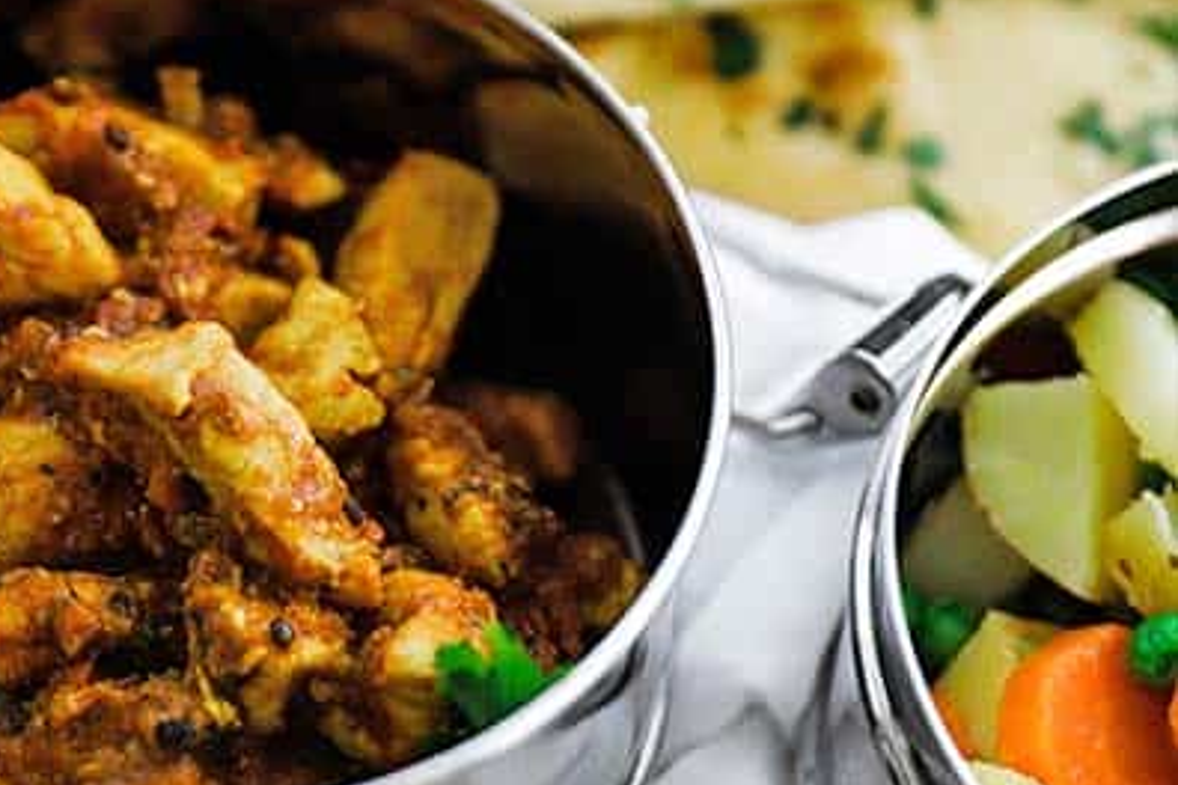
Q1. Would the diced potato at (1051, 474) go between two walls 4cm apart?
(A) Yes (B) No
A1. A

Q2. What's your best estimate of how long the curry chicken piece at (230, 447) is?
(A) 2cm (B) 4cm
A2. B

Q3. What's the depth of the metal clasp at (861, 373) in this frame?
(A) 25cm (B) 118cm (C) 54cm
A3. C

